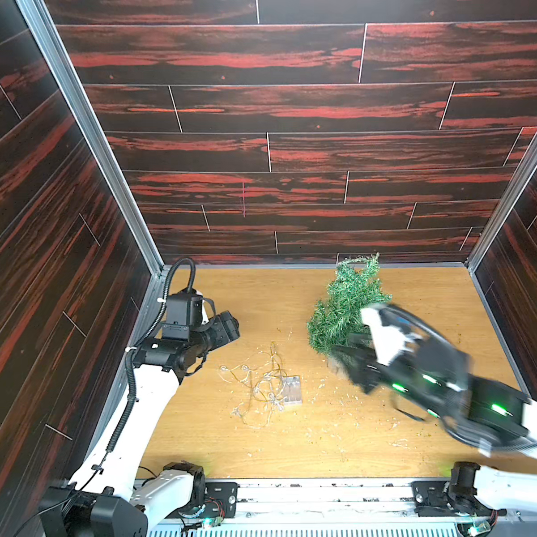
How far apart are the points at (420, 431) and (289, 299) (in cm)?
56.2
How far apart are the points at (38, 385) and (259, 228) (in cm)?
72.5
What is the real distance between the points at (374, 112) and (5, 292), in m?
0.894
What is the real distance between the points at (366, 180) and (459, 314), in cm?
54.1
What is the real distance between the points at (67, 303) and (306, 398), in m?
0.649
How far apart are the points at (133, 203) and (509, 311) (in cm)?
124.4
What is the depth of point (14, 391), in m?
0.650
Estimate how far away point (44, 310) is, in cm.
69.8
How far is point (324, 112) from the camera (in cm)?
80.7
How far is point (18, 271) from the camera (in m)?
0.648
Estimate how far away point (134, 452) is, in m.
0.432
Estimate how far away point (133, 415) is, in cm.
45.7
